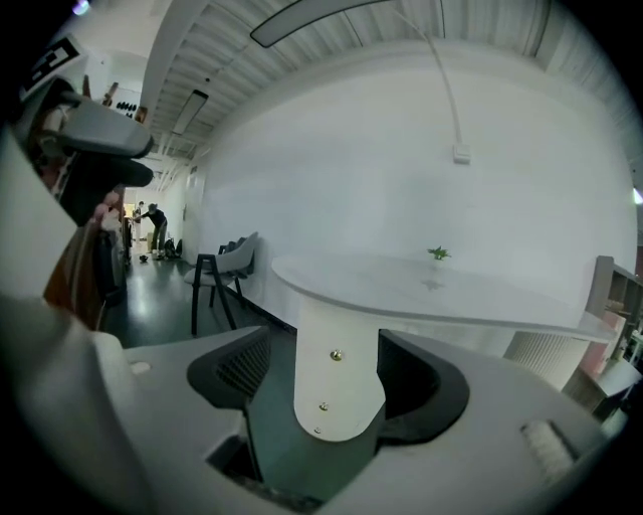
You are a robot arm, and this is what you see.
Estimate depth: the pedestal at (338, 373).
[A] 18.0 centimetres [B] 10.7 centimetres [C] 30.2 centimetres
C

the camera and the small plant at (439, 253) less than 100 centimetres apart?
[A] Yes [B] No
A

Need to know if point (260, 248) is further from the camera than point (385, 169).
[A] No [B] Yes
B

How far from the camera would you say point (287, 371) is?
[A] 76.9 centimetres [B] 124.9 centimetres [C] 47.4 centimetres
A

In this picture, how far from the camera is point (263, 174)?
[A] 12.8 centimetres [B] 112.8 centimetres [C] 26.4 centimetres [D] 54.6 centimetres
B

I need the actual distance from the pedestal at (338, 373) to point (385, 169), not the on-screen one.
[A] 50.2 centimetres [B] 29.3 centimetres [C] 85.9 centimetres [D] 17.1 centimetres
C

